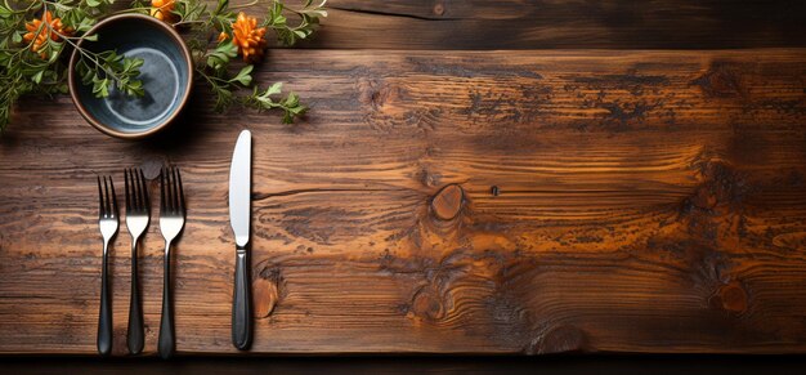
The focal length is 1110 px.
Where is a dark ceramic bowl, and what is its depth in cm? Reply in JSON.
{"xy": [153, 76], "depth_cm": 117.3}
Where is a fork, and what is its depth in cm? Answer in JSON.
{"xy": [170, 235], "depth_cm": 115.3}
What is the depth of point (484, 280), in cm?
115.6
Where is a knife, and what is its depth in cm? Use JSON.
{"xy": [242, 239], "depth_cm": 114.7}
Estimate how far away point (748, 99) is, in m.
1.19
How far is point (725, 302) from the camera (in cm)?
115.4
